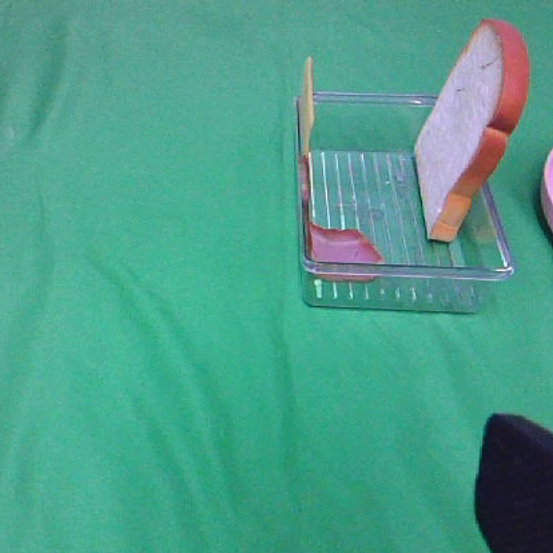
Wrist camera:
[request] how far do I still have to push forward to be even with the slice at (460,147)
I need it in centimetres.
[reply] 36.2 cm.
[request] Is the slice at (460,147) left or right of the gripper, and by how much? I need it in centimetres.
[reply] 17.7 cm right.
